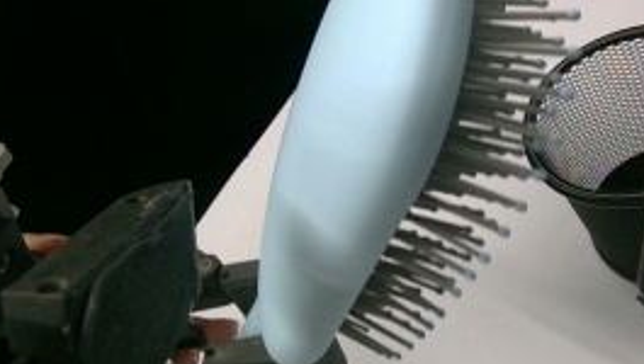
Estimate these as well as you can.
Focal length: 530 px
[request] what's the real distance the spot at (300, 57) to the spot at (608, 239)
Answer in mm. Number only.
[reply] 1247
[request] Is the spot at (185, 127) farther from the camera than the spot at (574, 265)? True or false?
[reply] true
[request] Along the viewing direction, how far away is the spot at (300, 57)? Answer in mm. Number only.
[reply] 1407
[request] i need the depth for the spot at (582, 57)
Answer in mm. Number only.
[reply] 229
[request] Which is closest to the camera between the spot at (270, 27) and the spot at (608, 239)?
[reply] spot at (608, 239)
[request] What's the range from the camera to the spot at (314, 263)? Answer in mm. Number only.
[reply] 109
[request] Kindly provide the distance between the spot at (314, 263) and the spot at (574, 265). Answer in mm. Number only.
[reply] 226
